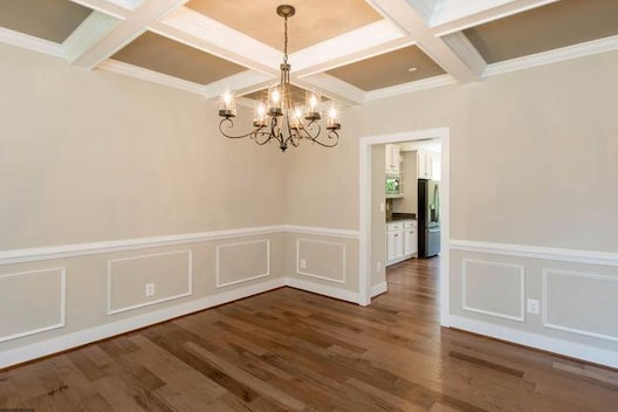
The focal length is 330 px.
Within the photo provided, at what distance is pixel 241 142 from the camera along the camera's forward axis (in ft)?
14.3

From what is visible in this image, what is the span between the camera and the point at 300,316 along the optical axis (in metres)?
3.87

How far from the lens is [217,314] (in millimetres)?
3892

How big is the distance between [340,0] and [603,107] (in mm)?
2379

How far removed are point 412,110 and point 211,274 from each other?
3.11m

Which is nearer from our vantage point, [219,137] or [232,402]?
[232,402]

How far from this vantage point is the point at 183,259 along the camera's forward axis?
3794 millimetres

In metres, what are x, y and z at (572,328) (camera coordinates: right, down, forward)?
(2.28, 1.05, 2.99)

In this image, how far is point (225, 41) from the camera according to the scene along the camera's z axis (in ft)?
8.35

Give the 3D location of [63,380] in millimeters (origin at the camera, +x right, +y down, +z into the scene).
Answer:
(-1846, 1311, 2497)

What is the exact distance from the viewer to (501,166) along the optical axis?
3282mm

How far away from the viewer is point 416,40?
7.79ft

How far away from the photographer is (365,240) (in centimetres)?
428

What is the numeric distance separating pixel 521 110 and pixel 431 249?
458cm

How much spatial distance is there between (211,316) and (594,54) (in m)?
4.46

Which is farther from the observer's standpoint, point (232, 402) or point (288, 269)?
point (288, 269)

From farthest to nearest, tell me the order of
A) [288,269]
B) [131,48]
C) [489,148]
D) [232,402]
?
[288,269] → [489,148] → [131,48] → [232,402]

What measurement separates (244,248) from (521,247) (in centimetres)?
315

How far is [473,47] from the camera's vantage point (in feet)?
9.11

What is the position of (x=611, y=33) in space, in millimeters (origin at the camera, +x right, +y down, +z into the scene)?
(2379, -1364, 2607)

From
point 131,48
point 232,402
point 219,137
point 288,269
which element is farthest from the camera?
point 288,269

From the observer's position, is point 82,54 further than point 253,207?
No

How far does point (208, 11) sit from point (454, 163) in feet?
9.09
